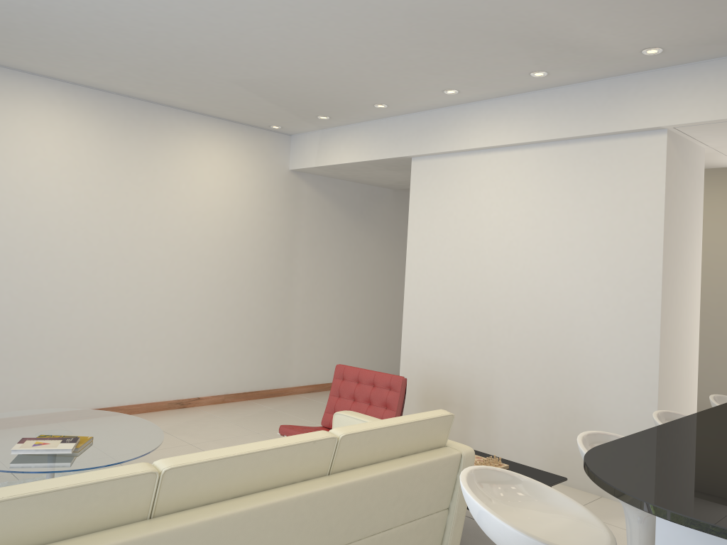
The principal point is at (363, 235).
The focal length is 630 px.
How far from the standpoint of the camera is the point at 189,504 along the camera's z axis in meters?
2.17

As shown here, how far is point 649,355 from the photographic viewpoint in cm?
456

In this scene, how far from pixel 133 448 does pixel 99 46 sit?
3002mm

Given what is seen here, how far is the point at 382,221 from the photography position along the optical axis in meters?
8.86

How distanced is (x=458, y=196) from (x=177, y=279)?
10.1 ft

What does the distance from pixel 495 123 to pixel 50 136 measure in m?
4.07

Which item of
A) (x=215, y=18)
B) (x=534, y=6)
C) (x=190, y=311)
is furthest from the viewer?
(x=190, y=311)

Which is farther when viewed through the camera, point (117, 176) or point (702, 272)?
point (702, 272)

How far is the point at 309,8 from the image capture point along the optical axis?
3888mm

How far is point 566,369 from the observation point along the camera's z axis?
16.4ft

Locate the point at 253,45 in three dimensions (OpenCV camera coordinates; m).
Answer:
(-0.81, -1.40, 4.61)

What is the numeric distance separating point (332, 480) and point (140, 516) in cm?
79

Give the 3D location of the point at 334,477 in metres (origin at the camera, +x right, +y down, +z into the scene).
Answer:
(-0.12, 1.00, 2.59)

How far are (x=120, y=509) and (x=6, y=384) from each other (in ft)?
14.2

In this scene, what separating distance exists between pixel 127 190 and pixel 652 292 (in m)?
4.87

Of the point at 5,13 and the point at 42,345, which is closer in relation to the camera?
the point at 5,13

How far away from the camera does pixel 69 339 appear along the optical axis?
593 centimetres

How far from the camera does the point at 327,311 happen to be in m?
8.16

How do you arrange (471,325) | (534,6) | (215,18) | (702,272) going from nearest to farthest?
(534,6)
(215,18)
(471,325)
(702,272)

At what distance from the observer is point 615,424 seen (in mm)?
4702

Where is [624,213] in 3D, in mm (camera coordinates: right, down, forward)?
(1985, -169, 4782)

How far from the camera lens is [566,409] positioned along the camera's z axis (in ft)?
16.4
